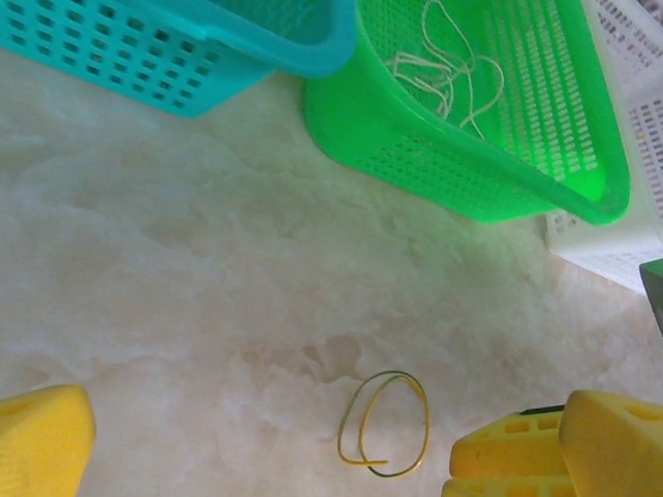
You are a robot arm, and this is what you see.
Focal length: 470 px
Operator question: how far should I jog the arm left/right and up/down to center on the teal basket at (154, 34), in mm?
=> The end effector points straight at the teal basket at (154, 34) after shifting 70 mm left and 64 mm up.
How far away along the pointing direction is the teal basket at (154, 34) from the gripper fingertips, in mm?
=> Ignoring sideways offset, the teal basket at (154, 34) is ahead of the fingertips along the gripper's axis by 136 mm.
How much does the wrist need to advance for the fingertips to be even with the green plastic basket at (550, 153), in mm?
=> Along the gripper's pointing direction, the green plastic basket at (550, 153) lies ahead of the fingertips by 316 mm.
How far should the hand move laterally to line up with the green plastic basket at (550, 153), in mm?
=> Relative to the jaws, the side-to-side position of the green plastic basket at (550, 153) is 187 mm right.
